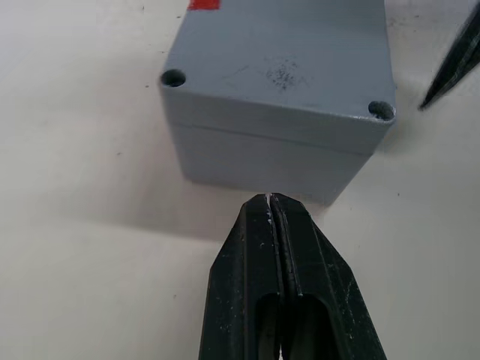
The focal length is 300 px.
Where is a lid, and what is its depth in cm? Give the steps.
Position in the image: (285, 64)
Edges: (163, 76), (391, 76)
Size in pixels = 391 - 163 = 228 px
Physical size ≈ 6.9 cm
Distance from the camera = focal length × physical size / size in pixels = 300 × 6.9 / 228 = 9.1 cm
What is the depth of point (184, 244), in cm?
11.6
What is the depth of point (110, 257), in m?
0.112
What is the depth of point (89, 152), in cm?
13.4
